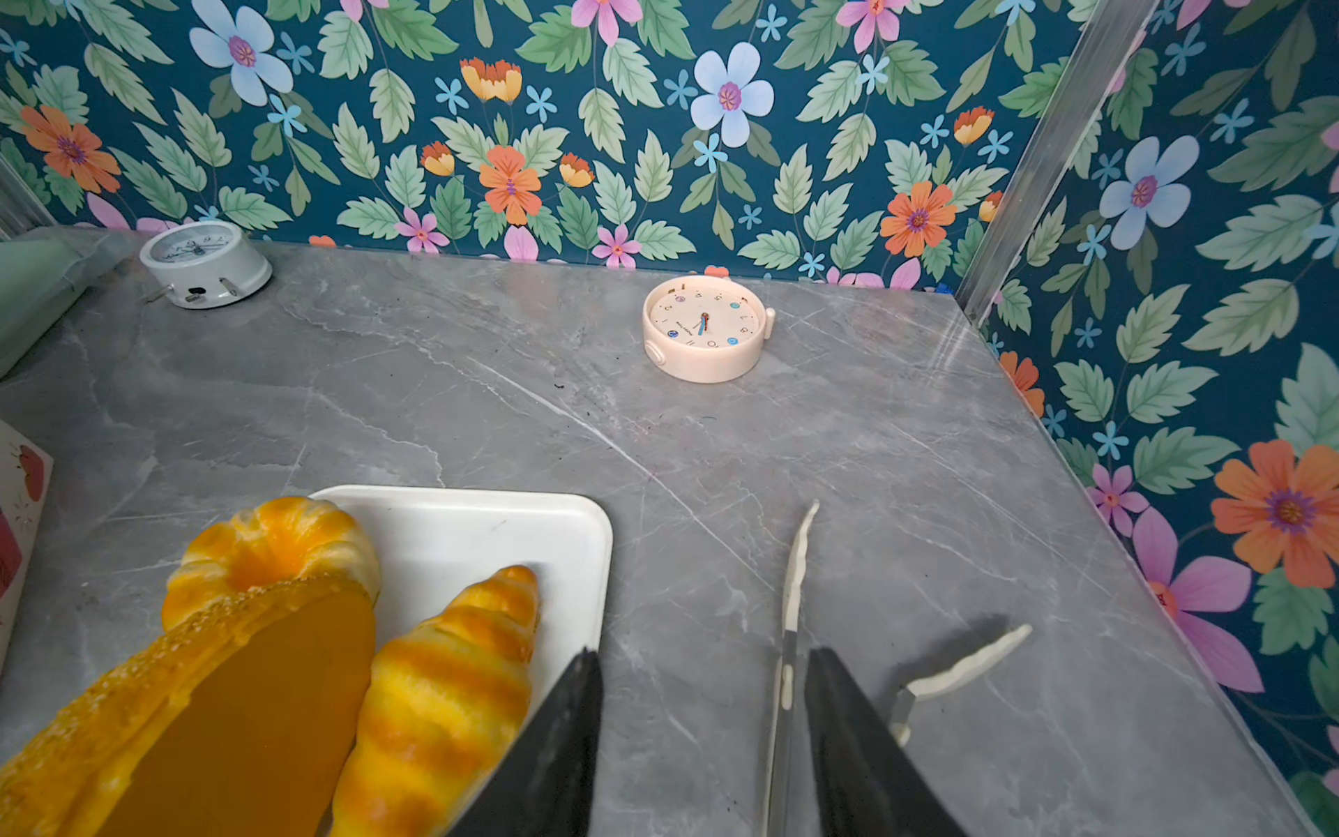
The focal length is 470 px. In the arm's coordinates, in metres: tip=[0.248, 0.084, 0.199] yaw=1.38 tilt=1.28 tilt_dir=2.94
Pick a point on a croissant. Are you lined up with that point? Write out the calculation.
Croissant: at (443, 713)
Going straight down, the gripper lands at: (678, 825)
Gap right in the image: about -0.109 m
Gap up in the image: about 0.032 m
Image right, in the arm's axes = (cos(yaw), sin(yaw)) = (cos(1.38), sin(1.38)) = (0.190, 0.982)
Image up, in the arm's axes = (-sin(yaw), cos(yaw)) = (-0.982, 0.190)
Move = gap right * image right + gap up * image up = -0.109 * (0.190, 0.982) + 0.032 * (-0.982, 0.190) = (-0.052, -0.101) m
Goal = tip + move = (0.248, 0.084) + (-0.052, -0.101) = (0.196, -0.017) m
Distance to move = sqrt((-0.052)^2 + (-0.101)^2) = 0.114 m
Lined up (within 0.02 m)? 0.114 >= 0.02, so no
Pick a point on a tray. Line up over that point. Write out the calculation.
Tray: at (448, 536)
Going straight down, the gripper lands at: (678, 825)
Gap right in the image: about -0.161 m
Gap up in the image: about 0.143 m
Image right, in the arm's axes = (cos(yaw), sin(yaw)) = (cos(1.38), sin(1.38)) = (0.190, 0.982)
Image up, in the arm's axes = (-sin(yaw), cos(yaw)) = (-0.982, 0.190)
Move = gap right * image right + gap up * image up = -0.161 * (0.190, 0.982) + 0.143 * (-0.982, 0.190) = (-0.171, -0.131) m
Goal = tip + move = (0.248, 0.084) + (-0.171, -0.131) = (0.077, -0.047) m
Distance to move = sqrt((-0.171)^2 + (-0.131)^2) = 0.215 m
Lined up before moving (within 0.02 m)? 0.215 >= 0.02, so no
